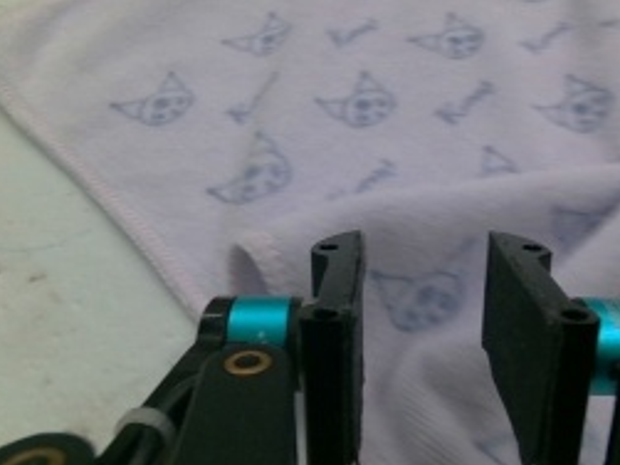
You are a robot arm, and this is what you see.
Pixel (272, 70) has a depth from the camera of 0.217 metres.
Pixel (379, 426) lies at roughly 0.111 metres from the camera.
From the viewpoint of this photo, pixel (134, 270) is 0.166 metres away.
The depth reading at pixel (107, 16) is 0.254 metres.
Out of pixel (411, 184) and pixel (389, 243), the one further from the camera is pixel (411, 184).
